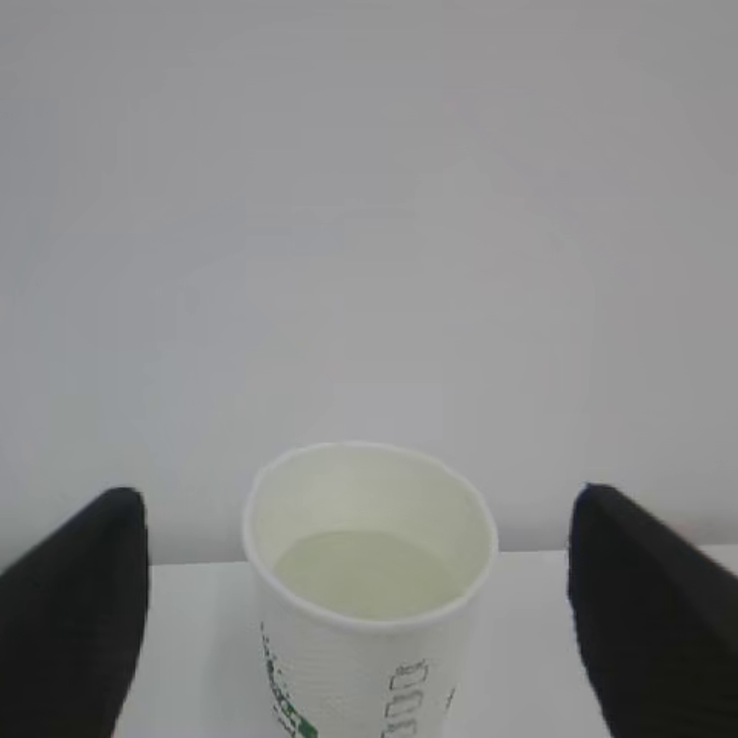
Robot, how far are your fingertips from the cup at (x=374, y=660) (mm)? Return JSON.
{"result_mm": 110}
